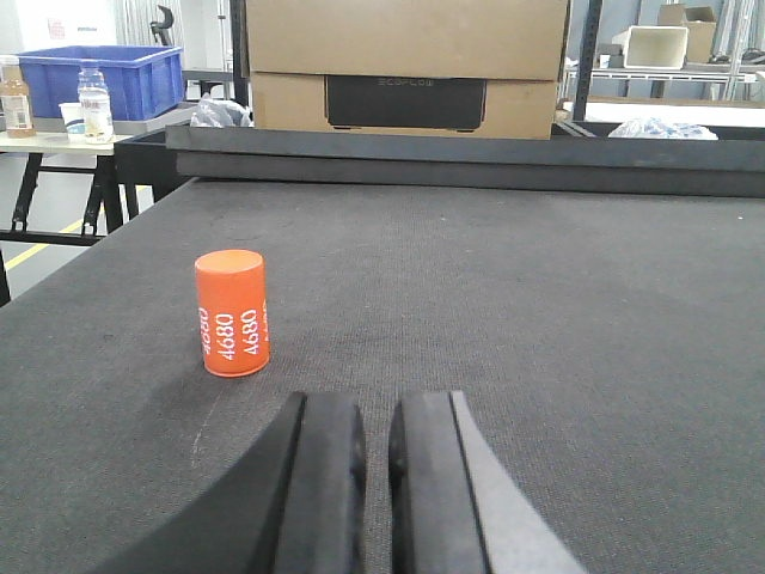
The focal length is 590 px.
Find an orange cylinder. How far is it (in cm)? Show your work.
Position in the image: (233, 313)
Edge pixels: (229, 249), (236, 377)
Size in pixels = sqrt((236 - 229)^2 + (377 - 249)^2) = 128 px
Actual size: about 9.0 cm
Distance = focal length * actual size / size in pixels = 590 * 9.0 / 128 = 41.5 cm
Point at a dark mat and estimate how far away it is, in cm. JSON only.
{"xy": [538, 311], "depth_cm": 52.2}
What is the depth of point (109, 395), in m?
0.398
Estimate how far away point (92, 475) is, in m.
0.326
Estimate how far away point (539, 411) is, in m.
0.387
